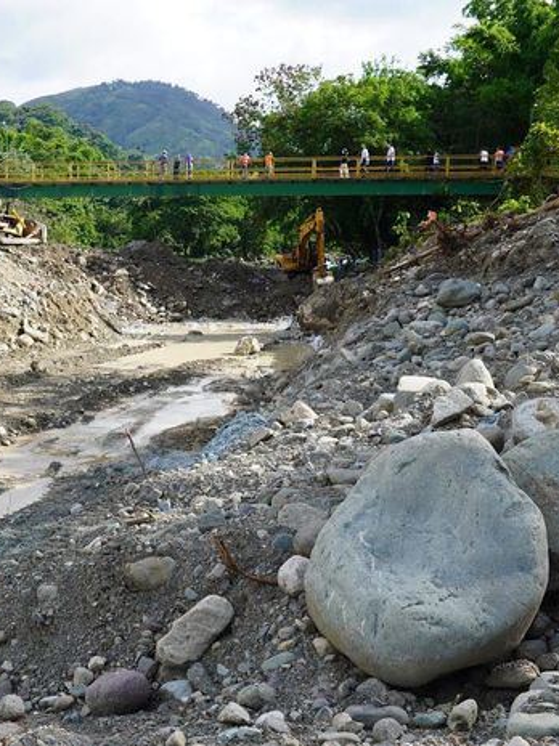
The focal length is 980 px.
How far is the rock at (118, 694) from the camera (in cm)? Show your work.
Endpoints: (84, 692), (152, 692)
Real size ~ 39.3 cm
Size in the image = 152 - 84 = 68 px
Depth = focal length * real size / size in the image = 980 * 39.3 / 68 = 566.4 cm
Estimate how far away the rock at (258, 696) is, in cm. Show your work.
Endpoints: (235, 696), (275, 696)
Real size ~ 21.6 cm
Size in the image = 275 - 235 = 40 px
Depth = focal length * real size / size in the image = 980 * 21.6 / 40 = 529.2 cm
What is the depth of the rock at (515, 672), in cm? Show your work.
Endpoints: (485, 682), (539, 669)
Real size ~ 27.7 cm
Size in the image = sqrt((539 - 485)**2 + (682 - 669)**2) = 56 px
Depth = focal length * real size / size in the image = 980 * 27.7 / 56 = 484.8 cm
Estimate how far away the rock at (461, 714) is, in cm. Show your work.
Endpoints: (467, 698), (466, 730)
Real size ~ 14.9 cm
Size in the image = sqrt((467 - 466)**2 + (730 - 698)**2) = 32 px
Depth = focal length * real size / size in the image = 980 * 14.9 / 32 = 456.3 cm
